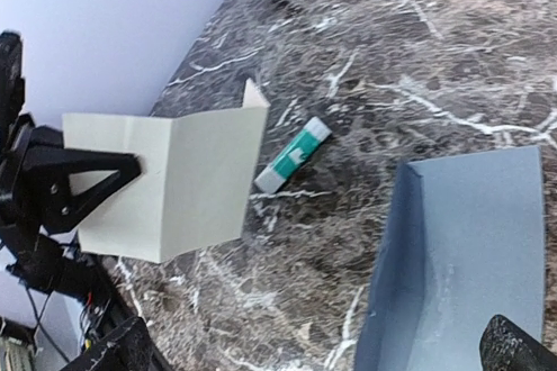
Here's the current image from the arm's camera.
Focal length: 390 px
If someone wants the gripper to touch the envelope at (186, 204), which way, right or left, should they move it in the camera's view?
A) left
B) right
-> A
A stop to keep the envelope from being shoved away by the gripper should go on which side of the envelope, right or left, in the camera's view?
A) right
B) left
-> B
